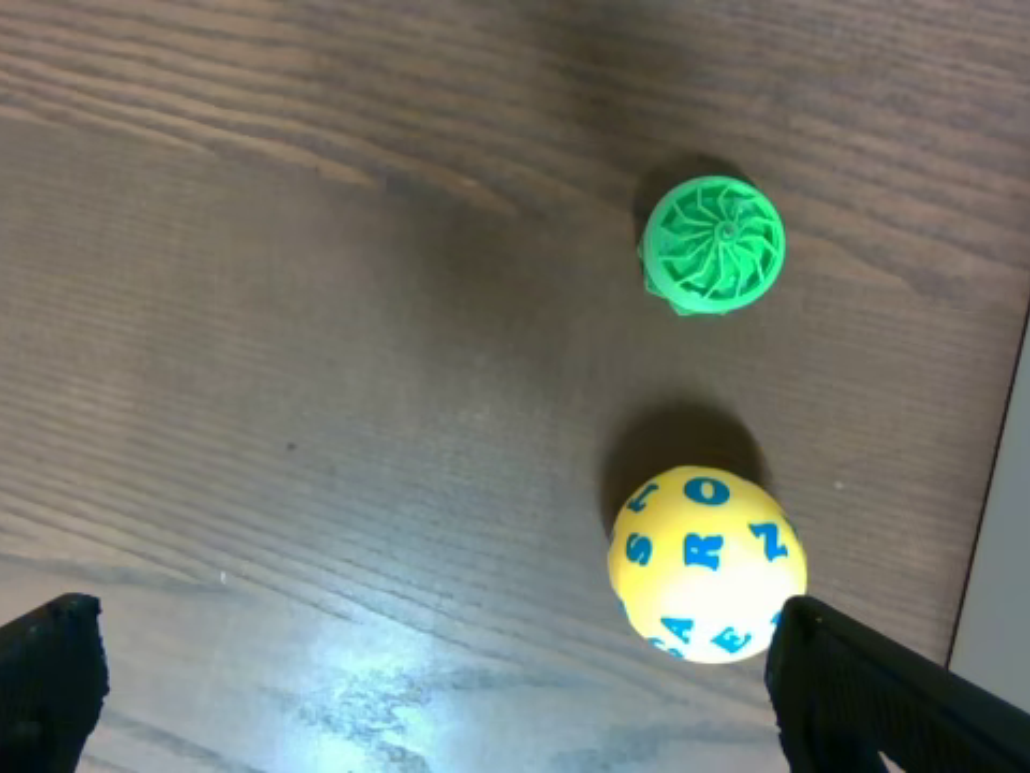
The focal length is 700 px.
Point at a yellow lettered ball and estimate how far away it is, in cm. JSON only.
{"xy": [709, 559], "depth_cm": 21.8}
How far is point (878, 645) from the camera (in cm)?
7.7
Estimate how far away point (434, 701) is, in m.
0.28
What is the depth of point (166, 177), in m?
0.31
